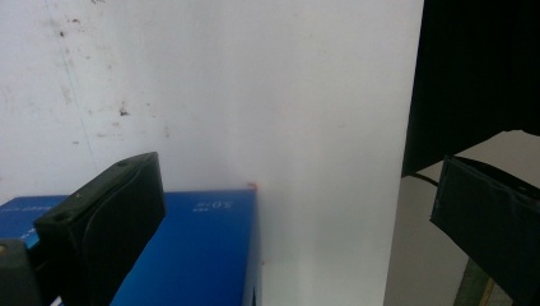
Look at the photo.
* **farther of the spot at column 106, row 205 and the spot at column 440, row 114:** The spot at column 440, row 114.
* **farthest of the spot at column 164, row 233 and the spot at column 105, row 189:** The spot at column 164, row 233.
* **further back: the spot at column 359, row 219 or the spot at column 232, row 213:** The spot at column 359, row 219.
* **distance camera to the spot at column 178, row 236:** 21.0 cm.
* **3D distance between the spot at column 105, row 189 and the spot at column 440, row 114:** 38.0 cm.
* **Distance (the spot at column 359, row 219, the spot at column 106, row 205):** 26.6 cm.
